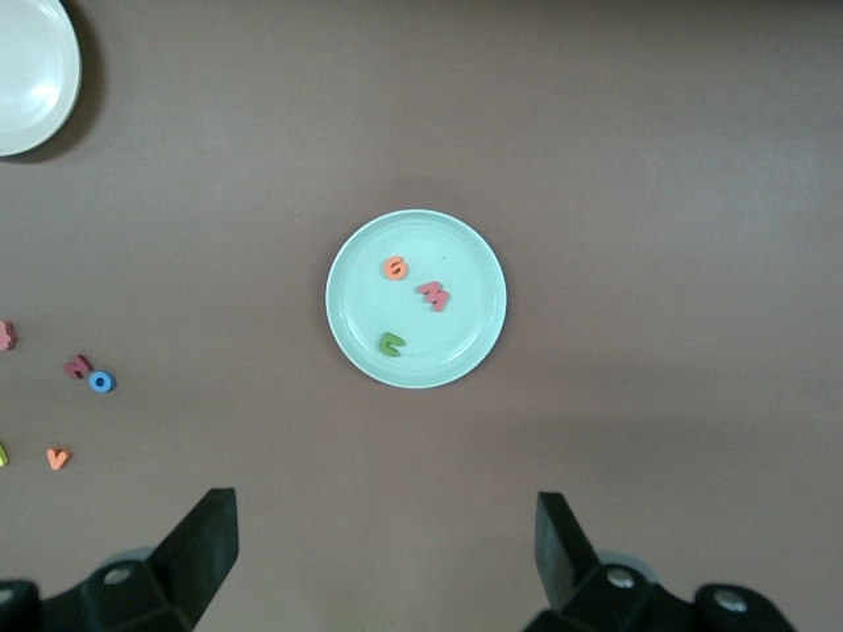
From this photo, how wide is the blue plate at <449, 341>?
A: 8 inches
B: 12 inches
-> A
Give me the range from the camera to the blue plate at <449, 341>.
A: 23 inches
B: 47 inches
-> A
